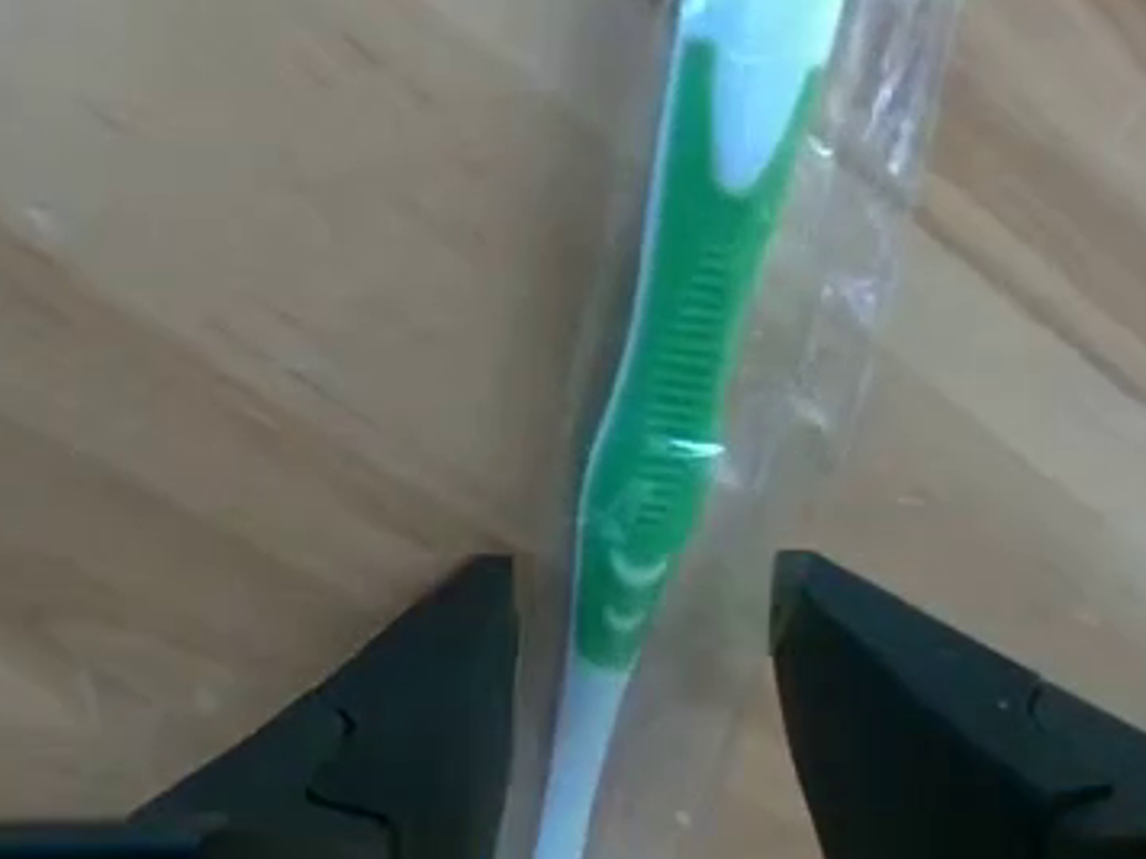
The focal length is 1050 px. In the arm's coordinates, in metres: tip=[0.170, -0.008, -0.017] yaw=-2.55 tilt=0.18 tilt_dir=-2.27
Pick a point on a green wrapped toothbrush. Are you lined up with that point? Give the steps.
Green wrapped toothbrush: pixel (674, 384)
Where the gripper would land: (659, 586)
Offset right in the picture: about -0.003 m
Offset up in the picture: about 0.026 m
Picture right, in the arm's axes = (cos(yaw), sin(yaw)) = (cos(-2.55), sin(-2.55)) = (-0.830, -0.558)
Picture up, in the arm's axes = (-sin(yaw), cos(yaw)) = (0.558, -0.830)
Move = offset right * picture right + offset up * picture up = -0.003 * (-0.830, -0.558) + 0.026 * (0.558, -0.830) = (0.017, -0.020) m
New position = tip + move = (0.170, -0.008) + (0.017, -0.020) = (0.187, -0.028) m
Distance to move = sqrt(0.017^2 + (-0.020)^2) = 0.026 m
Lined up (within 0.02 m)? 0.026 >= 0.02, so no
